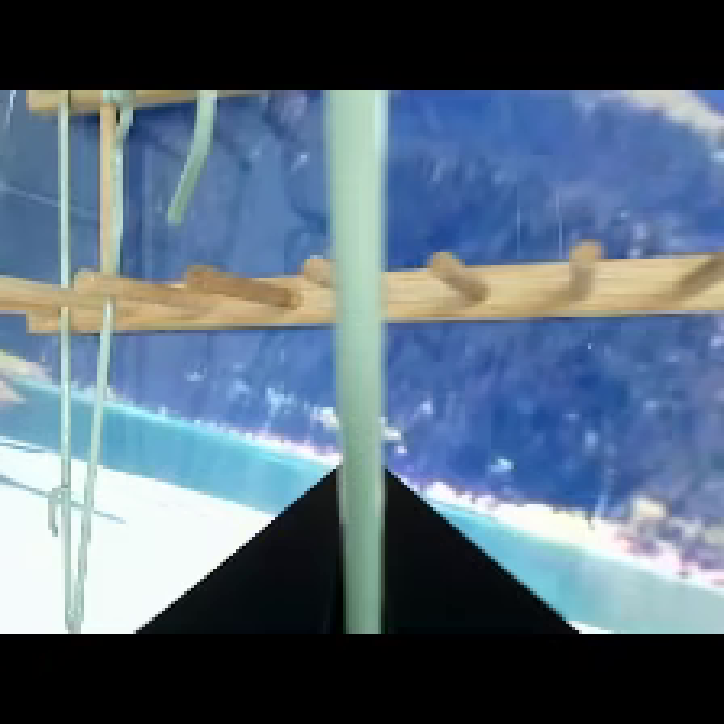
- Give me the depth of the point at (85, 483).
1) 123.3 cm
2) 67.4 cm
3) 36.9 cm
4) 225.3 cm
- 3) 36.9 cm
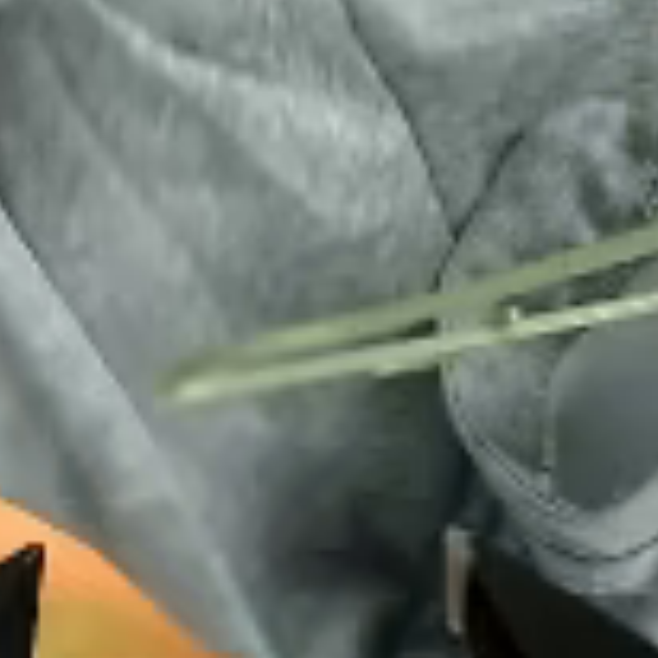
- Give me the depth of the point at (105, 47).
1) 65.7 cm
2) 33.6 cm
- 2) 33.6 cm
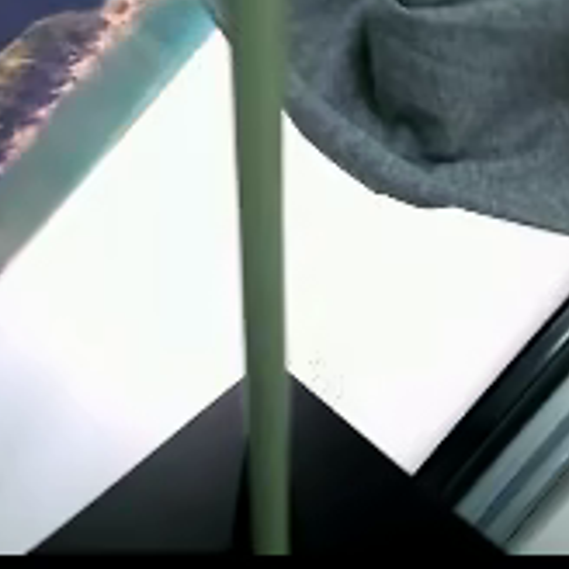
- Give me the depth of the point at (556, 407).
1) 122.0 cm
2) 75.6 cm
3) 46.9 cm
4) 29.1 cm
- 3) 46.9 cm
